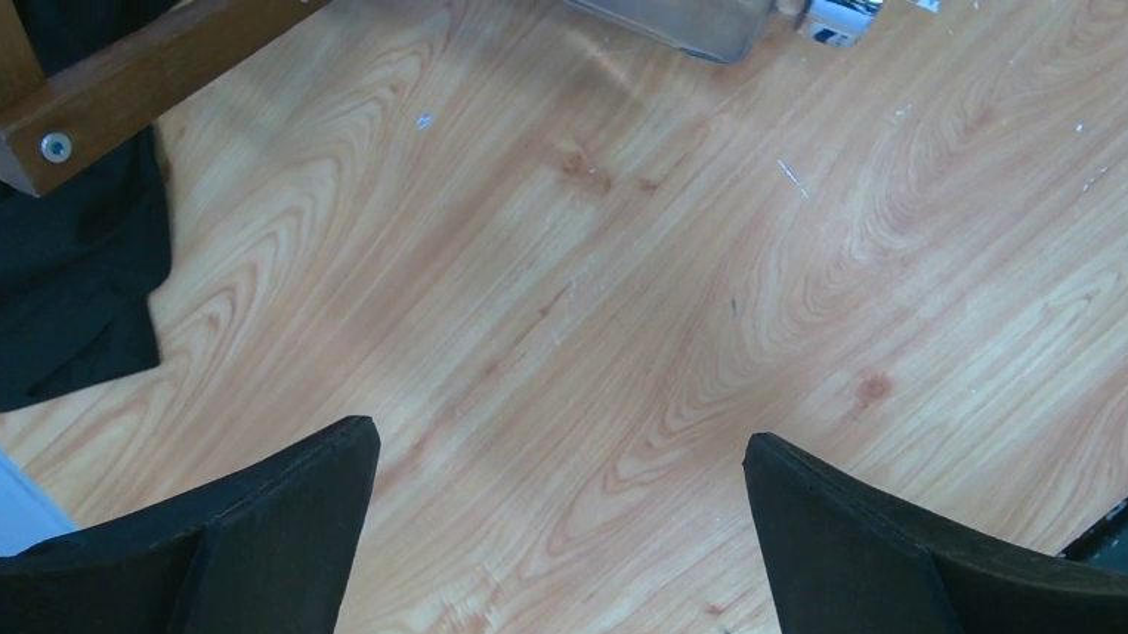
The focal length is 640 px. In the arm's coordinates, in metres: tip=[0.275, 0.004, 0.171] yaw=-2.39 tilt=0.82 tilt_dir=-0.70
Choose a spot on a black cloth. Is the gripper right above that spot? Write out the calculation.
Black cloth: at (43, 265)
Spot straight below the gripper: (606, 381)
Offset right in the image ≈ -0.254 m
Offset up in the image ≈ 0.049 m
Image right, in the arm's axes = (cos(yaw), sin(yaw)) = (cos(-2.39), sin(-2.39)) = (-0.731, -0.683)
Image up, in the arm's axes = (-sin(yaw), cos(yaw)) = (0.683, -0.731)
Move = offset right * image right + offset up * image up = -0.254 * (-0.731, -0.683) + 0.049 * (0.683, -0.731) = (0.219, 0.138) m
New position = tip + move = (0.275, 0.004) + (0.219, 0.138) = (0.494, 0.142) m
Length of the move = sqrt(0.219^2 + 0.138^2) = 0.259 m
Lined up (within 0.02 m)? 0.259 >= 0.02, so no
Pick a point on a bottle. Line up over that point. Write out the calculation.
Bottle: at (728, 33)
Spot straight below the gripper: (606, 381)
Offset right in the image ≈ 0.053 m
Offset up in the image ≈ 0.160 m
Image right, in the arm's axes = (cos(yaw), sin(yaw)) = (cos(-2.39), sin(-2.39)) = (-0.731, -0.683)
Image up, in the arm's axes = (-sin(yaw), cos(yaw)) = (0.683, -0.731)
Move = offset right * image right + offset up * image up = 0.053 * (-0.731, -0.683) + 0.160 * (0.683, -0.731) = (0.071, -0.153) m
New position = tip + move = (0.275, 0.004) + (0.071, -0.153) = (0.346, -0.149) m
Length of the move = sqrt(0.071^2 + (-0.153)^2) = 0.169 m
Lined up to begin with (within 0.02 m)? 0.169 >= 0.02, so no
